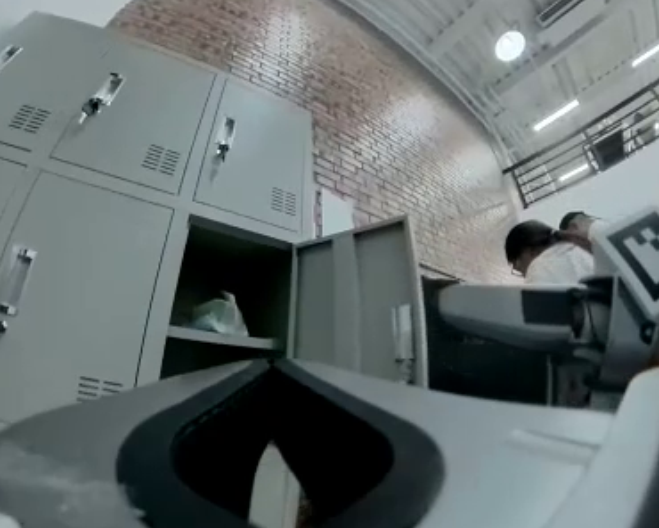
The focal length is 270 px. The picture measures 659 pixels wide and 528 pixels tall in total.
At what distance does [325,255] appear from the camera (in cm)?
55.6

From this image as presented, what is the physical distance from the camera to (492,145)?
4568 millimetres

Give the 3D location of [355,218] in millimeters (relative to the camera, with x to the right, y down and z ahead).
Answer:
(137, -231, 1402)

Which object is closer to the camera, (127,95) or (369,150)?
(127,95)

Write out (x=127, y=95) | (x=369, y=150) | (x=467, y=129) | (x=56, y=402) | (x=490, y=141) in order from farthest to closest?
1. (x=490, y=141)
2. (x=467, y=129)
3. (x=369, y=150)
4. (x=127, y=95)
5. (x=56, y=402)

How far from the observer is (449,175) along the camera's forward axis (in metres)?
2.474

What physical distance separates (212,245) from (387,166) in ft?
4.948

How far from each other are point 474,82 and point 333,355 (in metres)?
5.892

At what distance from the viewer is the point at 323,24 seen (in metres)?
2.028

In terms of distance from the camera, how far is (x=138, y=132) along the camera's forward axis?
40.7 centimetres

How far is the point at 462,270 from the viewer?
2.053 meters

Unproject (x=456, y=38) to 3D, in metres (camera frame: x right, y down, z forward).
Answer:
(2.396, -3.603, 3.584)

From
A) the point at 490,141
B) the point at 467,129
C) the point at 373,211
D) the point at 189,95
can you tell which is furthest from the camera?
the point at 490,141

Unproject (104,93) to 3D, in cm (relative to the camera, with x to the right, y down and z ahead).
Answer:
(-46.3, -35.7, 36.4)

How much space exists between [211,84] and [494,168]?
452.0 cm

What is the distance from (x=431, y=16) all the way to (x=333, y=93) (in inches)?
140.84

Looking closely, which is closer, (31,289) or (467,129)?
(31,289)

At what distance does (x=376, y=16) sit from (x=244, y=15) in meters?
2.727

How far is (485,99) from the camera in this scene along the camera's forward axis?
15.003 feet

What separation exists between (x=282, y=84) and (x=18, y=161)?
1465 millimetres

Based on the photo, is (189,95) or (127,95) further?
(189,95)

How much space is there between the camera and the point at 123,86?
396 millimetres

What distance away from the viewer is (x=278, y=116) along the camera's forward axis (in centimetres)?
67.5
